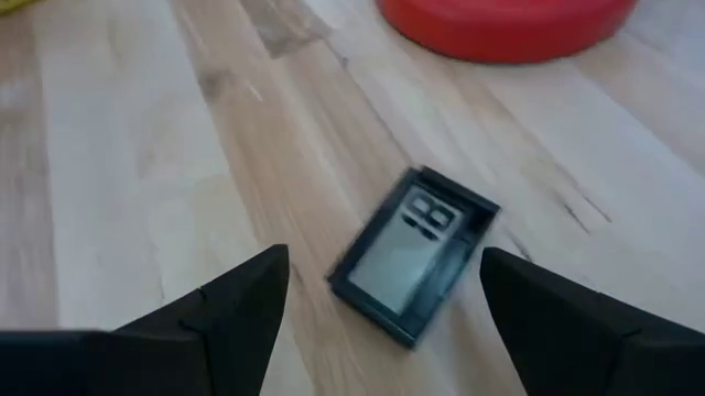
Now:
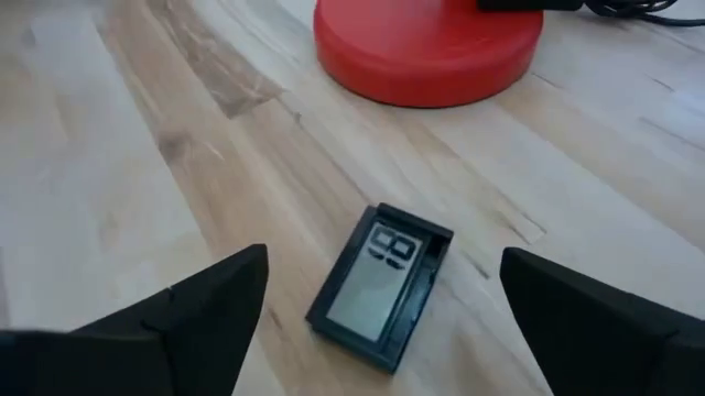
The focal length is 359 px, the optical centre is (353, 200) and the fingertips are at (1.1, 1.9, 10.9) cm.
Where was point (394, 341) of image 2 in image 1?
[417, 315]
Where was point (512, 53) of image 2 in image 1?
[603, 5]
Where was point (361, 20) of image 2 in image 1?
out of view
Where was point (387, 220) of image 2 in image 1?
[426, 185]
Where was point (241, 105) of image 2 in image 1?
[286, 44]
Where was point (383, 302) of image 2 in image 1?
[409, 273]
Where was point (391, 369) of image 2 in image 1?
[410, 344]
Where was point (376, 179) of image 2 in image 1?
[420, 138]
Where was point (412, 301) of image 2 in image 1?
[441, 276]
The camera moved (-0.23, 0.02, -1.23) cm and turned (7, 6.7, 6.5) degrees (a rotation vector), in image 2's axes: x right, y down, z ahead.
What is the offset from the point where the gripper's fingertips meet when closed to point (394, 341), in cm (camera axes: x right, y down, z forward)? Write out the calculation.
Same point in image 1: (417, 315)
Lens distortion: small
Without the rotation = (417, 315) rotated by (-7, -6.7, -6.5) degrees = (392, 357)
Parallax in y = 357 - 341 = 16 px
Pixels from centre = 357 - 200 = 157 px
Depth = (focal length · move down - pixels from centre · move ahead) / parallax = (359 · 0.02 - 157 · (-1.23)) / 16 = (7.18 - (-193.11)) / 16 = 200.29 / 16 = 12.5 cm
Right of the camera = (x - centre x) · depth / focal length = (394 - 353) · 12.5 / 359 = 1.4 cm
Down from the camera = (y - centre y) · depth / focal length = (341 - 200) · 12.5 / 359 = 4.9 cm
From the fingertips = (right, down, depth) - fingertips = (1.4, 4.9, 12.5) - (1.1, 1.9, 10.9) = (0.3, 3.0, 1.6) cm
Between the fingers? no
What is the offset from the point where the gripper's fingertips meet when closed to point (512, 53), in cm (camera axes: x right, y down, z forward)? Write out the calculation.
Same point in image 1: (603, 5)
Lens distortion: small
Without the rotation = (603, 5) rotated by (-7, -6.7, -6.5) degrees = (515, 48)
Parallax in y = 48 - 53 = -5 px, too small to triangulate
Depth ≈ 19.8 cm
Right of the camera ≈ 8.9 cm
Down from the camera ≈ -8.2 cm
From the fingertips = (right, down, depth) - fingertips = (8.9, -8.2, 19.8) - (1.1, 1.9, 10.9) = (7.8, -10.1, 8.9) cm
Between the fingers? no
